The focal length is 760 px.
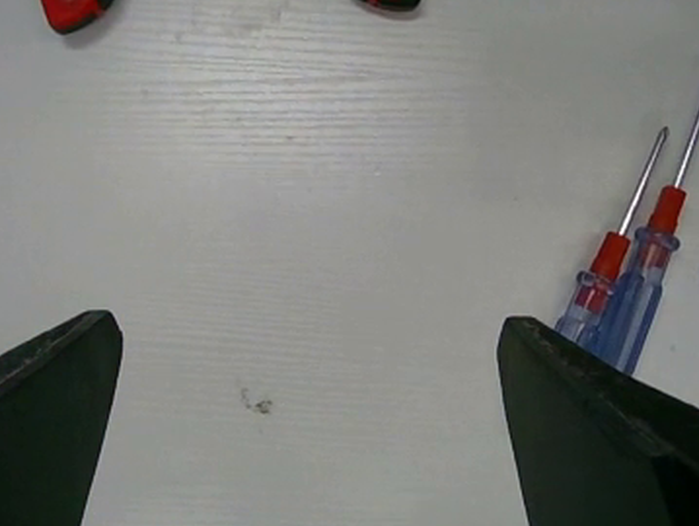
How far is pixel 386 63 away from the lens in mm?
371

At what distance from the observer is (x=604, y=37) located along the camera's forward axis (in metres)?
0.368

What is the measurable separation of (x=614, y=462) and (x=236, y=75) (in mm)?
317

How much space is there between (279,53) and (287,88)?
1.8cm

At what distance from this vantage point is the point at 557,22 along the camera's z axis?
36.9 centimetres

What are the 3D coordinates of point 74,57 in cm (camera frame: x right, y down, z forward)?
(-13.8, -10.3, 37.6)

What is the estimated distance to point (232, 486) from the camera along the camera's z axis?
1.196 feet

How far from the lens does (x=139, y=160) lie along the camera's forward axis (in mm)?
373

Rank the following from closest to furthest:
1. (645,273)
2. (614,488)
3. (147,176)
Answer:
(614,488) → (645,273) → (147,176)

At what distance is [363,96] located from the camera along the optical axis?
1.215ft

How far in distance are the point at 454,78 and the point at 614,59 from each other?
0.078 meters

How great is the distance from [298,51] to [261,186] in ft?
0.226

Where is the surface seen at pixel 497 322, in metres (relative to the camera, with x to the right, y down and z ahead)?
(0.070, 0.028, 0.364)

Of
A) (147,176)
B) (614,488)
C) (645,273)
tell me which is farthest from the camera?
(147,176)

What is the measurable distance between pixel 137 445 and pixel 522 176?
0.742 feet

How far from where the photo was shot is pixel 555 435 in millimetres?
114

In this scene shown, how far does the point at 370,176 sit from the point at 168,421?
15.3 cm

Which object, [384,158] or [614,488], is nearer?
[614,488]

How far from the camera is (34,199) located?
374 millimetres

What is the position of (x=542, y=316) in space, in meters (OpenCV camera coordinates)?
(0.091, 0.025, 0.363)

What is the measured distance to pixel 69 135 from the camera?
1.229 feet

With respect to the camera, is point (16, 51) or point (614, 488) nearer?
point (614, 488)

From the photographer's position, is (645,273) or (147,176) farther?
(147,176)
